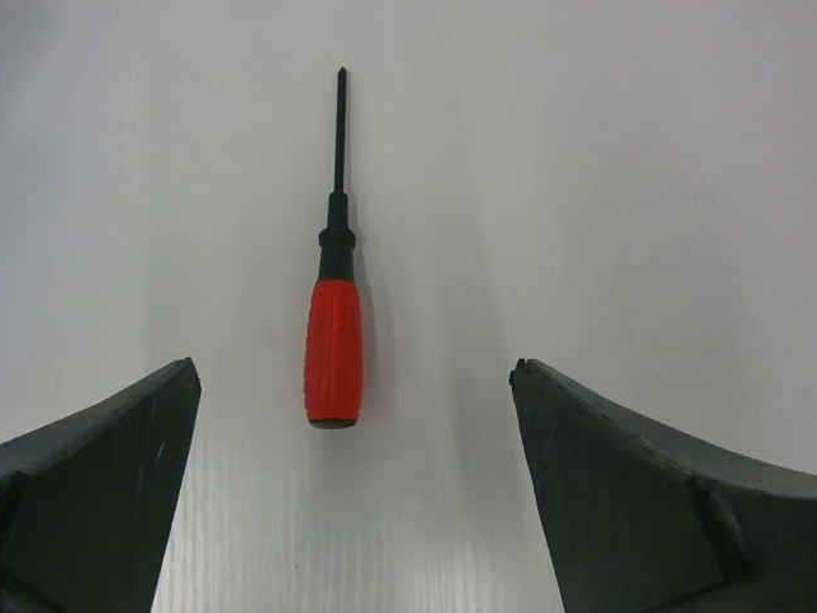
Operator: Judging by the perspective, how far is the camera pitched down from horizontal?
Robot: 75 degrees
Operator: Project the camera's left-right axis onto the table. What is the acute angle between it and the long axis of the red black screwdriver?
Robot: 89 degrees
